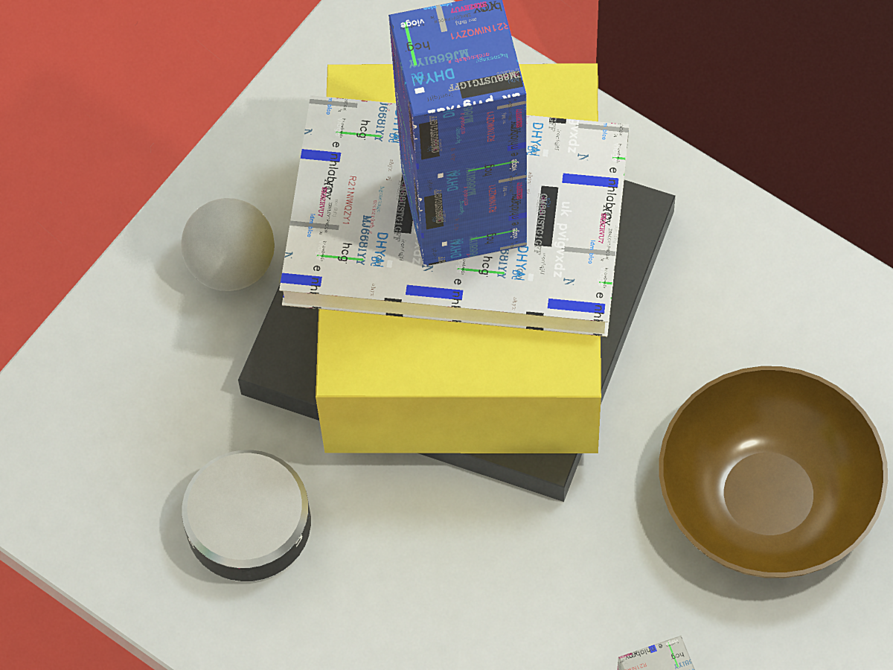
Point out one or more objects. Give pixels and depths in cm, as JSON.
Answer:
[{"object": "can", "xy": [246, 515], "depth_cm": 195.4}, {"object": "ball", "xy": [228, 244], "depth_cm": 201.1}]

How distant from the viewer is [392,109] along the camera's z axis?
195.9 centimetres

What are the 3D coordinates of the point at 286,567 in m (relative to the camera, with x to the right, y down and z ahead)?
(-0.108, 0.156, 1.968)

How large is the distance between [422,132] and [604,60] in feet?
3.744

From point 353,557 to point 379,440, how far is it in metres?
0.084

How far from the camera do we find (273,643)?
1.952m

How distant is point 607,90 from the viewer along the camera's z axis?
2913 mm

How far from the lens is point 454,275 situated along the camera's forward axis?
1905 mm

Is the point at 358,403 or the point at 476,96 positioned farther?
the point at 358,403

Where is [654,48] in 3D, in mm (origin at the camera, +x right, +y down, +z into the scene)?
(198, -272, 2783)

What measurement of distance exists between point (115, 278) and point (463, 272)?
0.973 ft

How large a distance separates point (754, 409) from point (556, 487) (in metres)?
0.148

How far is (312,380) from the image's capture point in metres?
2.005

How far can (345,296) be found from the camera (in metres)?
1.901

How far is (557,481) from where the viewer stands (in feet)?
6.456

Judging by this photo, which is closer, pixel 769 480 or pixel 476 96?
pixel 476 96

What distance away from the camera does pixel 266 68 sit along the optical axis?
214.2 cm
